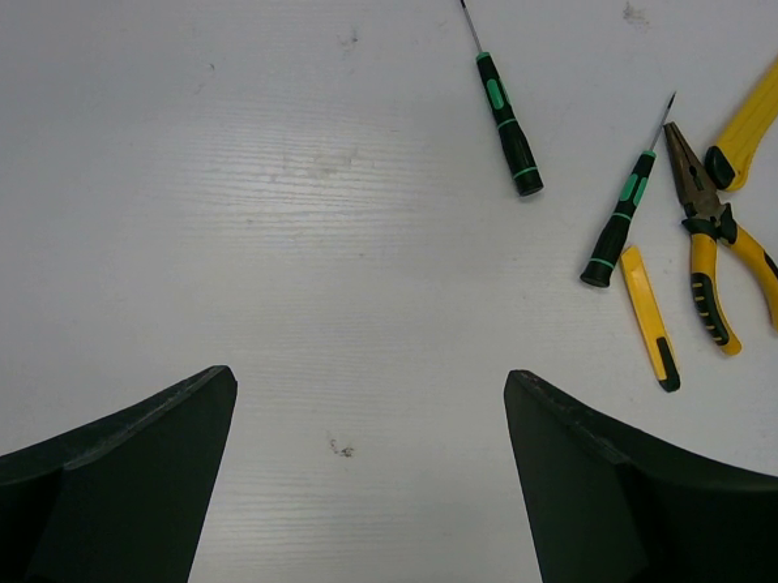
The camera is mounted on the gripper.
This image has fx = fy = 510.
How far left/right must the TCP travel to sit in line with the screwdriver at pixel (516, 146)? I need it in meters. It's 0.087 m right.
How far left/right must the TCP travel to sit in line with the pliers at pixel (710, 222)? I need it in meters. It's 0.220 m right.
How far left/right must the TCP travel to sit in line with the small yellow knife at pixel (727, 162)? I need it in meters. It's 0.230 m right.
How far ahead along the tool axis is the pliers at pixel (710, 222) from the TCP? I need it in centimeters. Approximately 18.4 cm.
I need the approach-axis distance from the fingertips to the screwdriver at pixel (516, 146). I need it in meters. Approximately 0.214 m.
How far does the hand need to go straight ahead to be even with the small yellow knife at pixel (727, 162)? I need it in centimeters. It's 21.3 cm.
